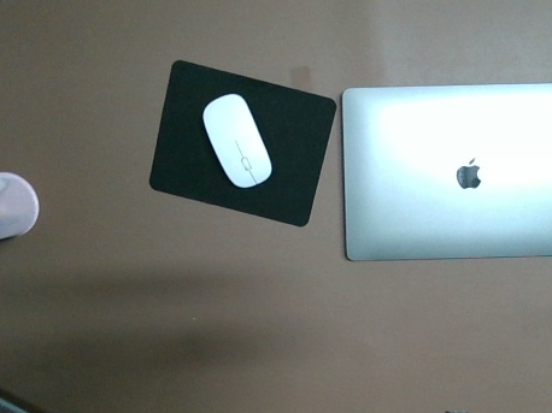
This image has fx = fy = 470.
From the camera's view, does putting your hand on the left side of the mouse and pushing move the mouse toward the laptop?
Yes.
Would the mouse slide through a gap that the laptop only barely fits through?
Yes.
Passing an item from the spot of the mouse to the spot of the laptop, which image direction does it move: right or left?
Right.
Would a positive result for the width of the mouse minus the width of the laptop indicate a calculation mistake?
Yes.
